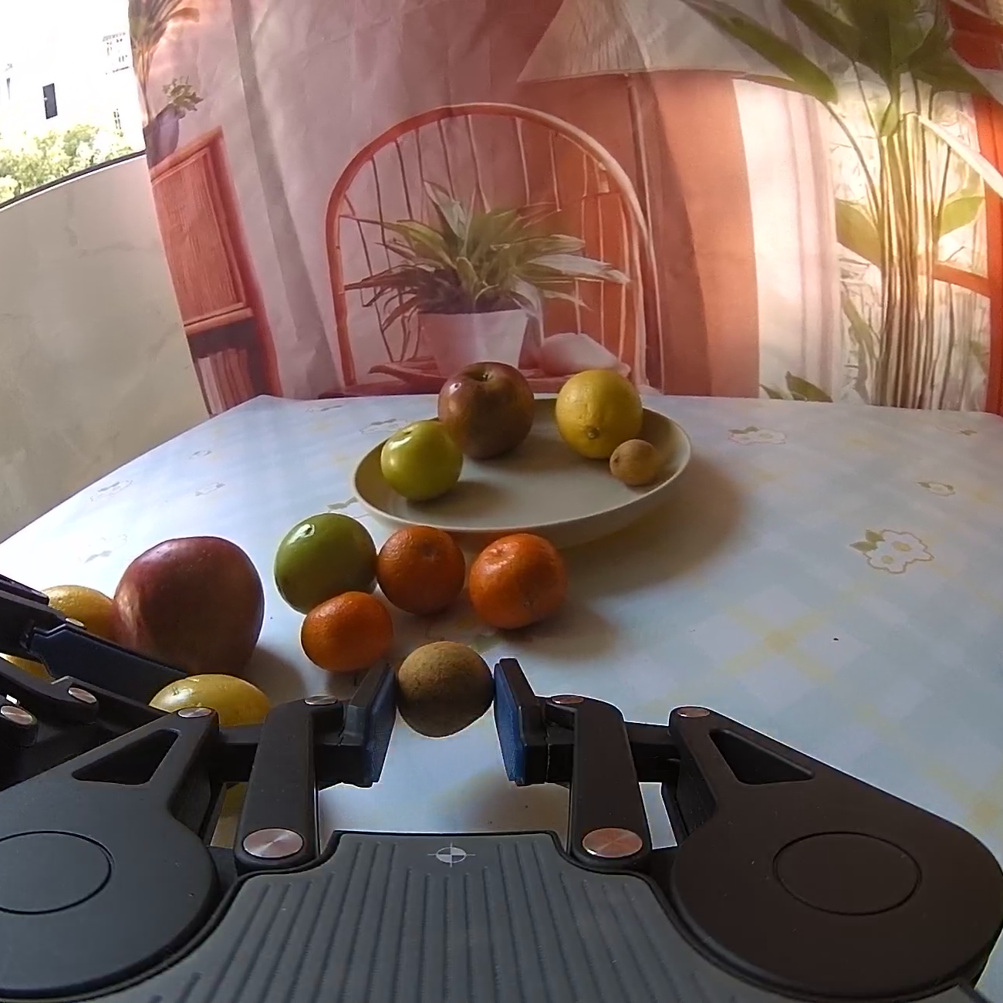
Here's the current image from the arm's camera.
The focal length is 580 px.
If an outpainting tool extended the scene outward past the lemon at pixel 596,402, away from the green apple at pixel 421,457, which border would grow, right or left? Right
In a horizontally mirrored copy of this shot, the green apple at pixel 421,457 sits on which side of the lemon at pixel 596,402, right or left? Right
